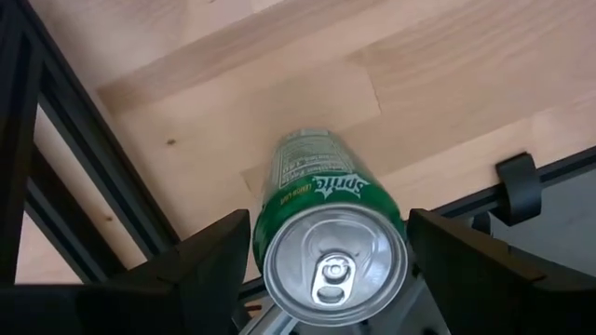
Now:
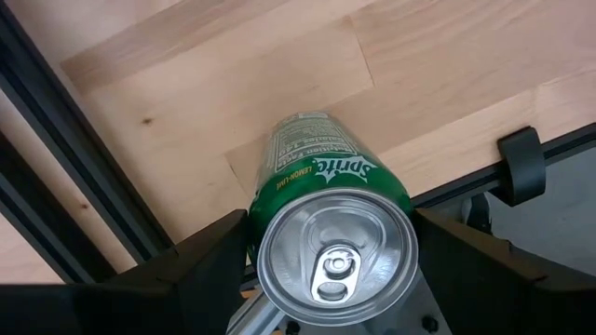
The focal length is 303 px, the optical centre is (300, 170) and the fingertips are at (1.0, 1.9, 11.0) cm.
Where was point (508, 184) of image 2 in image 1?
[506, 205]
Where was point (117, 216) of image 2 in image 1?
[141, 229]
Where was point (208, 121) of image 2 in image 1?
[227, 143]
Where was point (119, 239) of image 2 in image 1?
[141, 250]
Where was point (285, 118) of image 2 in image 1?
[288, 134]
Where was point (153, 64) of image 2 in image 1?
[179, 91]
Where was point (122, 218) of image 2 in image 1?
[145, 230]
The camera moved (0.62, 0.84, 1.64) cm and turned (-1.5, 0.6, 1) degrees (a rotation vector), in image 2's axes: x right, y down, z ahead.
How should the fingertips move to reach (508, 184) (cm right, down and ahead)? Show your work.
In image 1: (506, 205)
Lens distortion: small
With the camera's turn undone = (506, 205) rotated by (1.5, -0.6, -1) degrees = (501, 193)
Shift in y = 193 - 184 = 9 px, too small to triangulate
Depth ≈ 22.9 cm
Right of the camera ≈ 16.0 cm
Down from the camera ≈ 1.1 cm
Offset = (right, down, depth) - fingertips = (16.0, 1.1, 22.9) - (1.0, 1.9, 11.0) = (15.0, -0.8, 11.9) cm
Would the fingertips close on that exact spot? no
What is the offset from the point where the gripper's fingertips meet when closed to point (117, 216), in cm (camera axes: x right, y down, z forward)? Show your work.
In image 1: (141, 229)
Lens distortion: small
With the camera's turn undone = (141, 229) rotated by (1.5, -0.6, -1) degrees = (139, 224)
Shift in x = 139 - 117 = 22 px
Pixels from centre = 139 - 300 = -161 px
Depth = (focal length × move right - pixels from centre × move ahead) / shift = (303 × 0.62 - (-161) × 1.64) / 22 = (187.86 - (-264.04)) / 22 = 451.9 / 22 = 20.5 cm
Right of the camera = (x - centre x) × depth / focal length = (117 - 300) × 20.5 / 303 = -12.4 cm
Down from the camera = (y - centre y) × depth / focal length = (216 - 170) × 20.5 / 303 = 3.1 cm
Offset = (right, down, depth) - fingertips = (-12.4, 3.1, 20.5) - (1.0, 1.9, 11.0) = (-13.4, 1.2, 9.5) cm
Would the fingertips close on that exact spot? no
